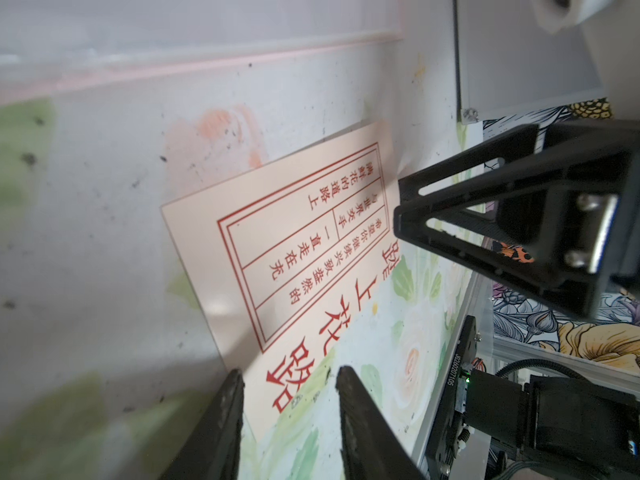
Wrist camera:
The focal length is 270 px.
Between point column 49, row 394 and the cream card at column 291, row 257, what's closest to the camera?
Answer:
The closer one is point column 49, row 394.
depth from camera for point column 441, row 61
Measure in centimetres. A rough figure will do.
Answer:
The camera is 25 centimetres from point column 441, row 61.
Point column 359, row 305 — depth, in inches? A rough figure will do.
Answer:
Roughly 6 inches.
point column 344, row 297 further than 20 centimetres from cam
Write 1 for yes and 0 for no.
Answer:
0
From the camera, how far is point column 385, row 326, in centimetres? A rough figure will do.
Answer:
Somewhere near 20 centimetres.
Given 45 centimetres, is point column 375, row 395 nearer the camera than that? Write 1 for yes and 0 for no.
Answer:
1
